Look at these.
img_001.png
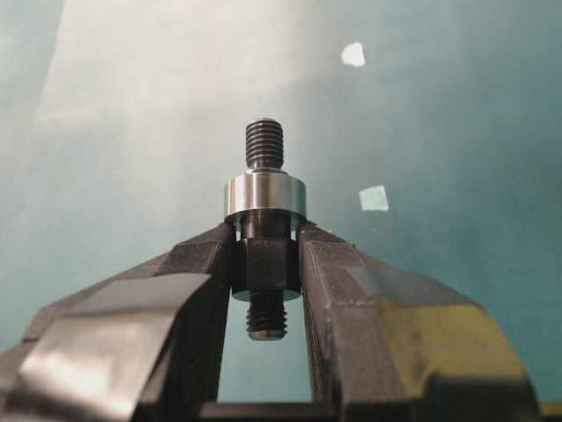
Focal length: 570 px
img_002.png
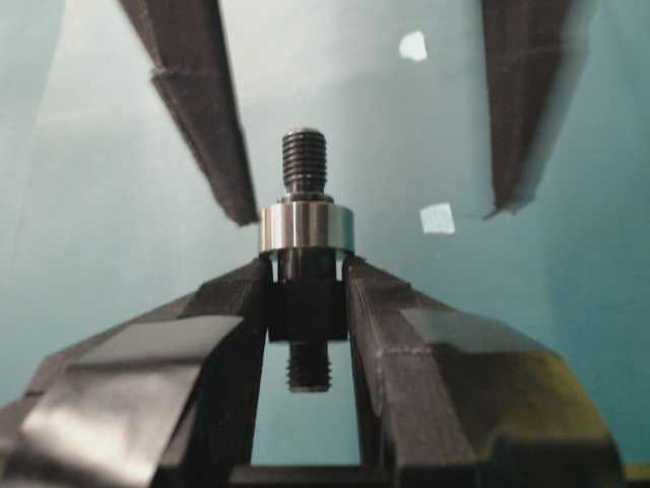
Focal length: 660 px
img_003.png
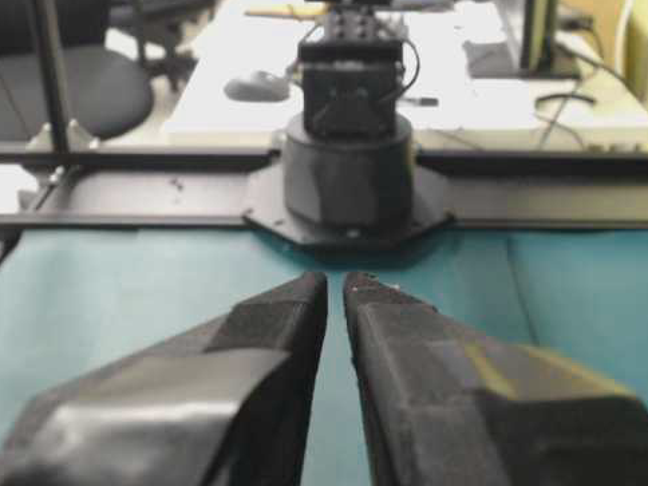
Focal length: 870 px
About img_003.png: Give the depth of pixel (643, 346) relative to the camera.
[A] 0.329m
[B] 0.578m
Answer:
[B]
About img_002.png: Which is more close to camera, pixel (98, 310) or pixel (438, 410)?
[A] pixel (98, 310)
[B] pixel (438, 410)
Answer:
[B]
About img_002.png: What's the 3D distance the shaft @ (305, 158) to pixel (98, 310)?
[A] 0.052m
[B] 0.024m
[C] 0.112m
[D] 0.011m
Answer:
[C]
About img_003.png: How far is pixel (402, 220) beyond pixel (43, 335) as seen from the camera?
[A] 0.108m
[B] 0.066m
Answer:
[A]
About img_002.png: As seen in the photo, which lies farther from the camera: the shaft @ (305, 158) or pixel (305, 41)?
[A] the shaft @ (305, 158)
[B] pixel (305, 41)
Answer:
[B]
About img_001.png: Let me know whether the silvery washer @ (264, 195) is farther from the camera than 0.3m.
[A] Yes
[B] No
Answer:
[B]
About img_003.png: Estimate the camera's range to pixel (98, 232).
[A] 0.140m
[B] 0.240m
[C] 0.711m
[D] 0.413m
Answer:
[C]
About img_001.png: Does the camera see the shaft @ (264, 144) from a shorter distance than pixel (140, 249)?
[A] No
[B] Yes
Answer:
[B]
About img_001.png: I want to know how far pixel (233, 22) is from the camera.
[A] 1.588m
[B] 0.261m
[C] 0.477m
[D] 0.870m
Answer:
[B]
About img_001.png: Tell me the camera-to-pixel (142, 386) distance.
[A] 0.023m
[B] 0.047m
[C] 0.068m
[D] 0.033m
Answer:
[C]
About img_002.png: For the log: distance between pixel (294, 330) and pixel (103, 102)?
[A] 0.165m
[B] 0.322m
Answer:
[A]
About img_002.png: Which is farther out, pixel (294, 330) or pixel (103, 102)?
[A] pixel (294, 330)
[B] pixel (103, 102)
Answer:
[B]
